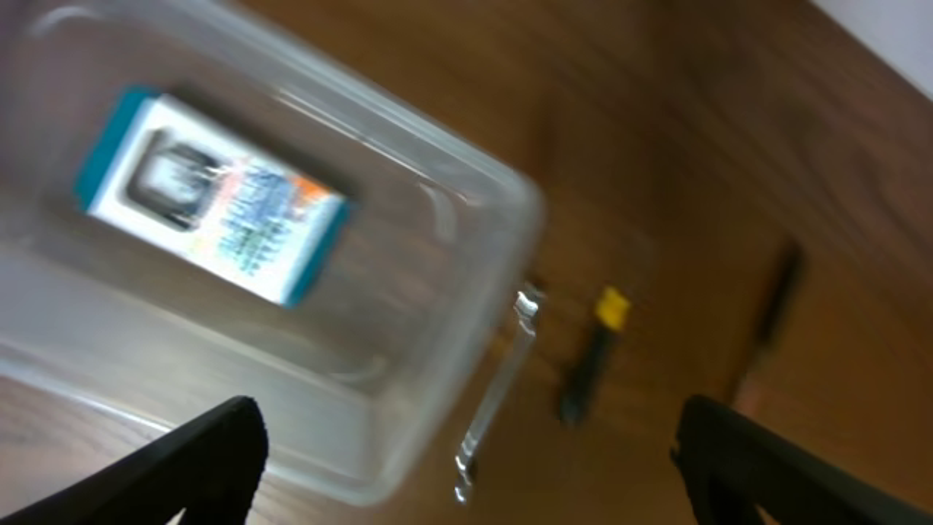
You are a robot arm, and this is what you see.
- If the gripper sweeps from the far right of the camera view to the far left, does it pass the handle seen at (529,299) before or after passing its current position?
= before
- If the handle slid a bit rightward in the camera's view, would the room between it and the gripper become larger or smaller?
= larger
